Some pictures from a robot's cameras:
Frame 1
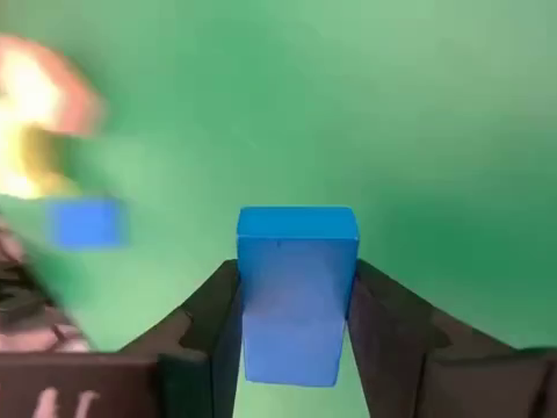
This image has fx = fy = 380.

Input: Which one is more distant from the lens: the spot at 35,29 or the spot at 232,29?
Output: the spot at 35,29
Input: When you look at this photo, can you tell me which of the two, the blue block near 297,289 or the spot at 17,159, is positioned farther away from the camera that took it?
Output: the spot at 17,159
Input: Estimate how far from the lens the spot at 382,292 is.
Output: around 8.3 centimeters
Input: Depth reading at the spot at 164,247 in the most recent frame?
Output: around 21.3 centimeters
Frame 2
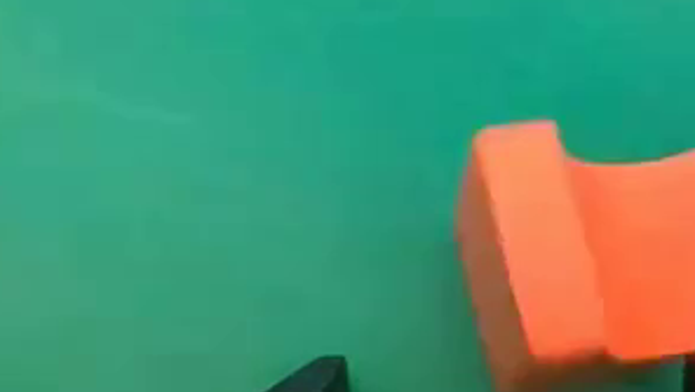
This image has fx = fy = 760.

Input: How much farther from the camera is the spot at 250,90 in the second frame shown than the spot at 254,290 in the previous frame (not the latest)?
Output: 2.6 centimeters
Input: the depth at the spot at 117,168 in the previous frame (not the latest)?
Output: around 22.8 centimeters
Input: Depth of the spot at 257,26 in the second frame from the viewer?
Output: around 12.7 centimeters
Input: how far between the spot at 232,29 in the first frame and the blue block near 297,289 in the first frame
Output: around 13.1 centimeters
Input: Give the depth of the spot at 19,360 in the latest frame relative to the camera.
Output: around 10.9 centimeters
